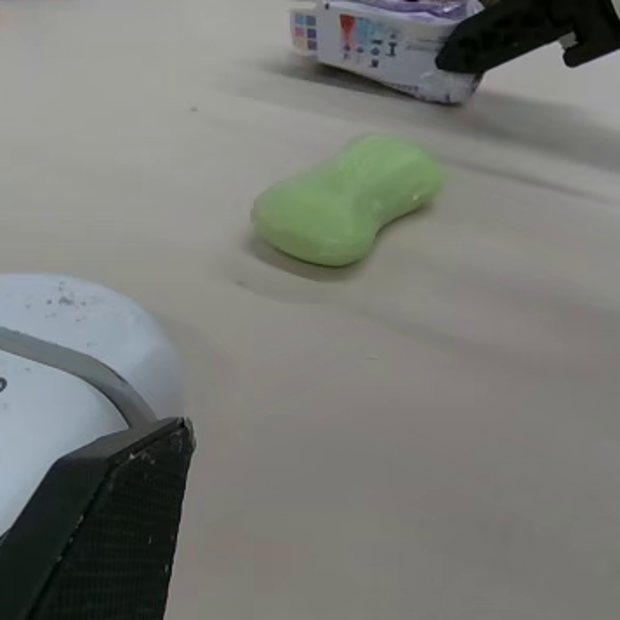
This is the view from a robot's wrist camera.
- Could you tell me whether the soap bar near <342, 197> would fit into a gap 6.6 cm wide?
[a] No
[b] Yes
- b
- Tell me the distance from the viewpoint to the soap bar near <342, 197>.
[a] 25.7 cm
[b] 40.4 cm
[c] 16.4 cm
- a
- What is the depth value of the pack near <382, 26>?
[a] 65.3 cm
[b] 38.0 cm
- b
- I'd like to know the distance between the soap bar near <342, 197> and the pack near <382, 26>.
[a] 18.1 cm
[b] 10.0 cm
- a
